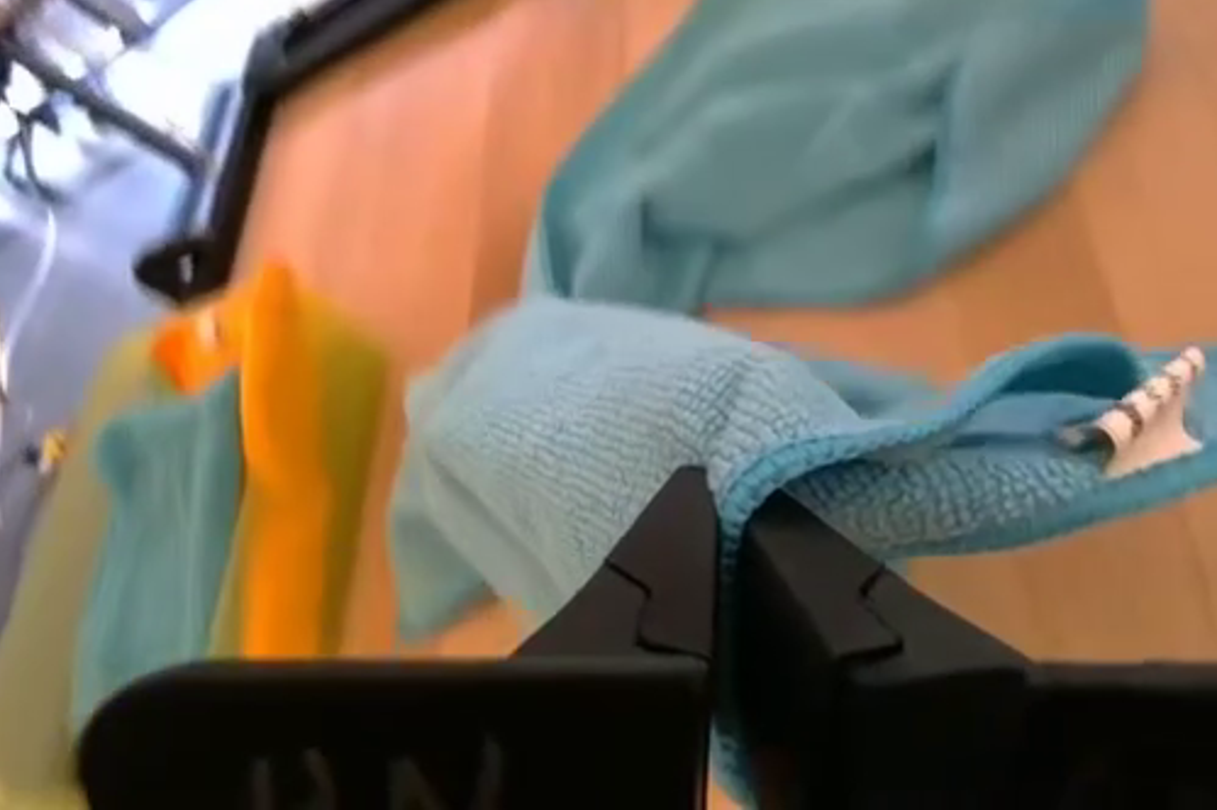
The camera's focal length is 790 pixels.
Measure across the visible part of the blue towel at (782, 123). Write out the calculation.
True size ~ 22.7 cm
Edges: (596, 123), (1103, 123)
Size in pixels = 1103 - 596 = 507 px
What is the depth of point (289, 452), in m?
0.372
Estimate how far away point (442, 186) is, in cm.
48.4
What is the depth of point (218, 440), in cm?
36.0
